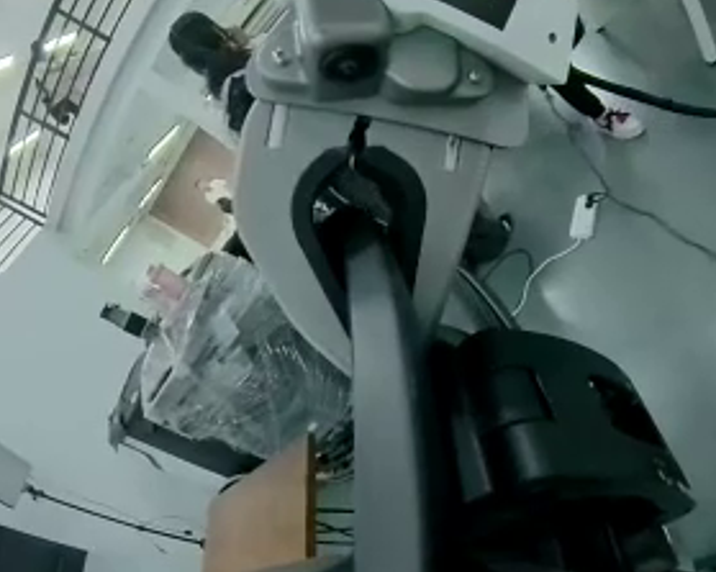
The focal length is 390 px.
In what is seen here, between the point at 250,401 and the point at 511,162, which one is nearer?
the point at 250,401

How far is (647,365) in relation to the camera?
3.536ft

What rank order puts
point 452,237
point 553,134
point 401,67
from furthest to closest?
point 553,134, point 452,237, point 401,67

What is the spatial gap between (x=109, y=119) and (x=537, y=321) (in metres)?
4.624

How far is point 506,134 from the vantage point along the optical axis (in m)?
0.155

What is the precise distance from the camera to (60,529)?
1525 mm

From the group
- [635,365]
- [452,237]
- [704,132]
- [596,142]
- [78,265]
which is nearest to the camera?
[452,237]

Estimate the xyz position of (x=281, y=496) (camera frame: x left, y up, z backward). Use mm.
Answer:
(200, -506, -853)

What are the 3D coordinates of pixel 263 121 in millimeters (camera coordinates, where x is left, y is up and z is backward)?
(36, 62, -145)

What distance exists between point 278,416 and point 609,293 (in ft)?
4.596

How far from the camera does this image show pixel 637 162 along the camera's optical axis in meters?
1.486

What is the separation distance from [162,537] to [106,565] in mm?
353

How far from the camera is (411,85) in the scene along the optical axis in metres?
0.137

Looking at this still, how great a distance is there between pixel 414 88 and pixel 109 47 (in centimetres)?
458.5

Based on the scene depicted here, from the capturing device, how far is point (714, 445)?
2.669 feet

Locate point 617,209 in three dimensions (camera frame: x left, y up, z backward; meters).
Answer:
(-1.090, 0.368, -1.455)

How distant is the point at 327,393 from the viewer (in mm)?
1593

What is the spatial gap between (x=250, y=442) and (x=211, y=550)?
0.544 metres

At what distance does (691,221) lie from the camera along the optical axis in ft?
3.849

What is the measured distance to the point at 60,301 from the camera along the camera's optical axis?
2641 mm

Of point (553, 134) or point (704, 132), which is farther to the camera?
point (553, 134)

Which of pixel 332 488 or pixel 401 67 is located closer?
pixel 401 67

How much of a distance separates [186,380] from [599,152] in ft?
6.799
